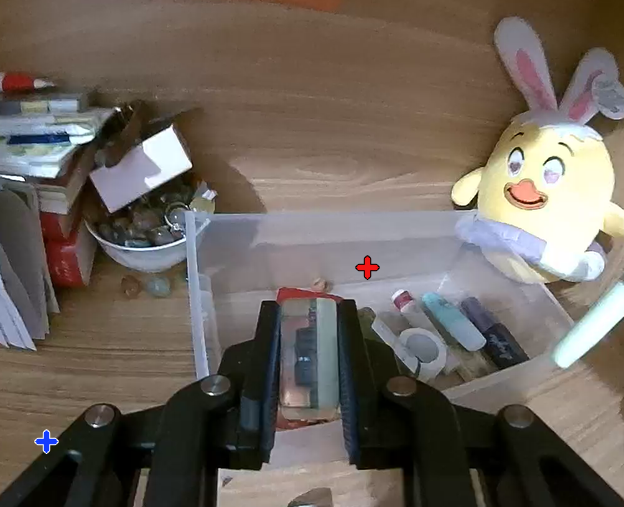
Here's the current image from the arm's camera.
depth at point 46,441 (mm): 176
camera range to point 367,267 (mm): 332
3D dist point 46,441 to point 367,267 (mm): 286
